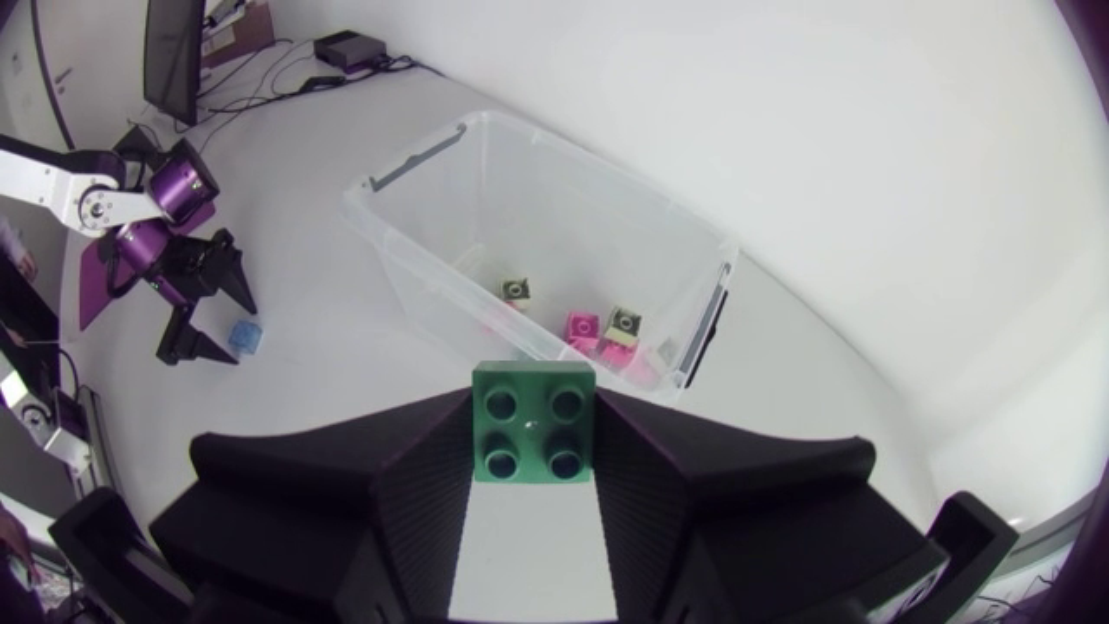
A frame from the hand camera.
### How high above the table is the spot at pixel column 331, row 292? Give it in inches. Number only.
0.0

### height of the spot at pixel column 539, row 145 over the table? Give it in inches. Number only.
6.7

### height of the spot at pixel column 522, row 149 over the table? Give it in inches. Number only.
6.2

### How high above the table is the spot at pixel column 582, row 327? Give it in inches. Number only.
0.8

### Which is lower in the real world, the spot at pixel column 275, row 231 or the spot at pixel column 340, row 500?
spot at pixel column 275, row 231

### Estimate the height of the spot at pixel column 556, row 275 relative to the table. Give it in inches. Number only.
0.8

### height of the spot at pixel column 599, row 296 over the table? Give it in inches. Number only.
0.9

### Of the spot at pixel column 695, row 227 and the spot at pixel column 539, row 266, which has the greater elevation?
spot at pixel column 695, row 227

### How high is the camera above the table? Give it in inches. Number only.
14.6

